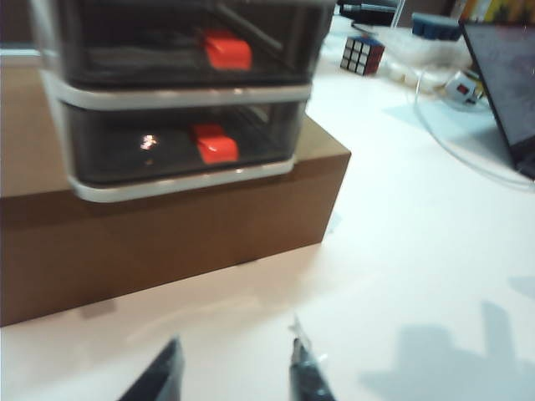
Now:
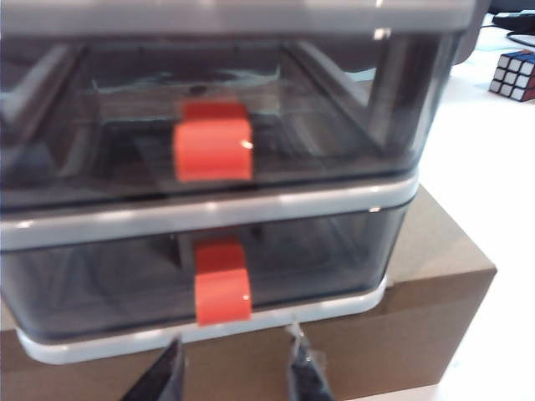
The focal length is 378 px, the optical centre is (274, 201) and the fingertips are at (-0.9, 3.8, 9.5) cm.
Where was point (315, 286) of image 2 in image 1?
[258, 154]
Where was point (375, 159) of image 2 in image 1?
[292, 73]
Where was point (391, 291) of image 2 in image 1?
[296, 167]
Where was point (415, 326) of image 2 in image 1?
[309, 192]
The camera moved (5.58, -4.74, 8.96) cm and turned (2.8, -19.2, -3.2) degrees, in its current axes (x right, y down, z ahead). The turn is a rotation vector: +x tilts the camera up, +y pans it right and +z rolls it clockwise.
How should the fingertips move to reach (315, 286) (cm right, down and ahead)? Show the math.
In image 1: (258, 154)
Lens distortion: small
With the camera's turn undone = (258, 154) rotated by (-2.8, 19.2, 3.2) degrees = (390, 174)
Disparity in y = 174 − 286 = -112 px
Pixels from centre = 174 − 201 = -27 px
Depth = (focal length × move down − pixels from centre × move ahead) ÷ disparity = (378 × (-4.74) − (-27) × 8.96) ÷ (-112) = (-1791.72 − (-241.92)) ÷ (-112) = -1549.8 ÷ (-112) = 13.8 cm
Right of the camera = (x − centre x) × depth ÷ focal length = (315 − 274) × 13.8 ÷ 378 = 1.5 cm
Down from the camera = (y − centre y) × depth ÷ focal length = (286 − 201) × 13.8 ÷ 378 = 3.1 cm
From the fingertips = (right, down, depth) − fingertips = (1.5, 3.1, 13.8) − (-0.9, 3.8, 9.5) = (2.4, -0.7, 4.3) cm
Between the fingers? no
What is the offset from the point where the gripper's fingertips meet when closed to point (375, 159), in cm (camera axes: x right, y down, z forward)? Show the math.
In image 1: (292, 73)
Lens distortion: small
With the camera's turn undone = (292, 73) rotated by (-2.8, 19.2, 3.2) degrees = (432, 89)
Disparity in y = 89 − 159 = -70 px
Pixels from centre = 89 − 201 = -112 px
Depth = (focal length × move down − pixels from centre × move ahead) ÷ disparity = (378 × (-4.74) − (-112) × 8.96) ÷ (-70) = (-1791.72 − (-1003.52)) ÷ (-70) = -788.2 ÷ (-70) = 11.3 cm
Right of the camera = (x − centre x) × depth ÷ focal length = (375 − 274) × 11.3 ÷ 378 = 3.0 cm
Down from the camera = (y − centre y) × depth ÷ focal length = (159 − 201) × 11.3 ÷ 378 = -1.3 cm
From the fingertips = (right, down, depth) − fingertips = (3.0, -1.3, 11.3) − (-0.9, 3.8, 9.5) = (3.9, -5.1, 1.8) cm
Between the fingers? no
